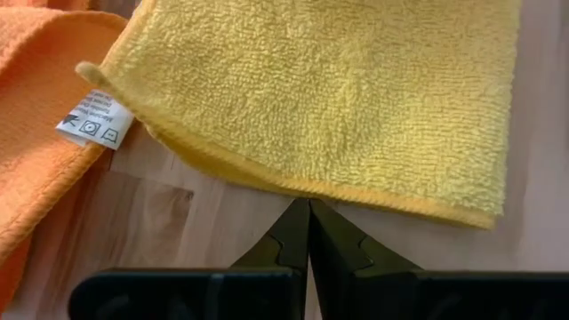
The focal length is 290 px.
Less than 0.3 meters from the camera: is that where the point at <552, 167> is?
Yes.
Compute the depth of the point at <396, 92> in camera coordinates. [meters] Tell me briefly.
The distance from the camera to the point at <396, 92> is 0.115 meters.
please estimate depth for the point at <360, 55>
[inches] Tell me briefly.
The distance between the lens and the point at <360, 55> is 4.5 inches.
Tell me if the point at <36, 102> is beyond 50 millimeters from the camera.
Yes.
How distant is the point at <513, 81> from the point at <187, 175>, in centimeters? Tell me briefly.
Between the point at <187, 175> and the point at <513, 81>, the distance is 15.0 centimeters.
